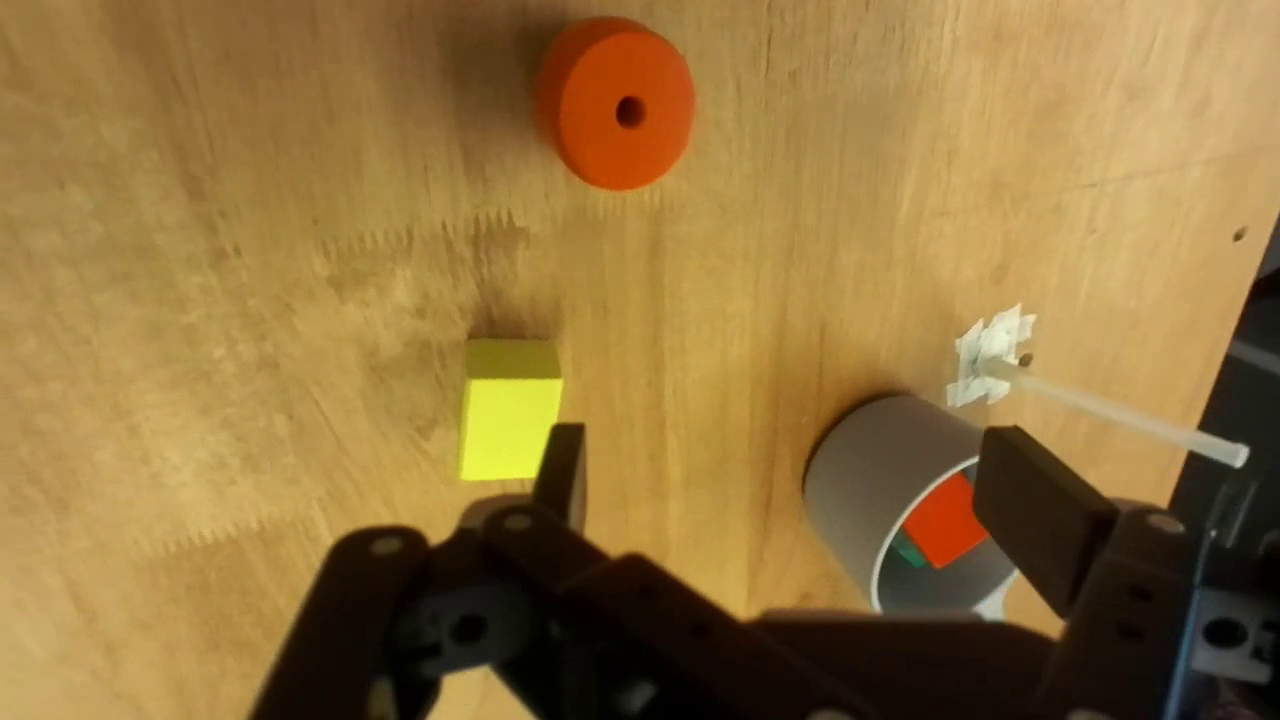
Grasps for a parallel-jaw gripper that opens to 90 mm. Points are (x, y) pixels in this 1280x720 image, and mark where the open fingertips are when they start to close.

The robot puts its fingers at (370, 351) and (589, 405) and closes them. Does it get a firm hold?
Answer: Yes

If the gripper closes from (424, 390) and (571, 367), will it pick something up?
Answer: Yes

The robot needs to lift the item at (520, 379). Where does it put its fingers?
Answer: [[404, 438], [591, 351]]

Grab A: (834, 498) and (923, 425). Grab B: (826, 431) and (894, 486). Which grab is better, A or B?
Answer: B

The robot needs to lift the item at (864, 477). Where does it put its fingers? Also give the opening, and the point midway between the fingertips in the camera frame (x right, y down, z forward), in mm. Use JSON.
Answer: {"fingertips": [[792, 549], [947, 375]], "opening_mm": 89, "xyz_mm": [87, 38, 283]}

